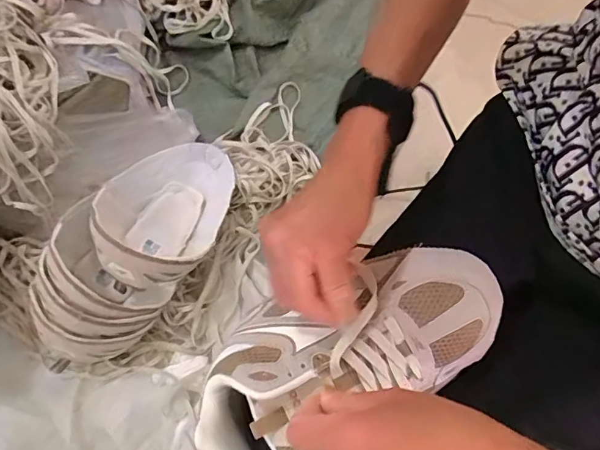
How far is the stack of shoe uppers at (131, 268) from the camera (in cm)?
64.4
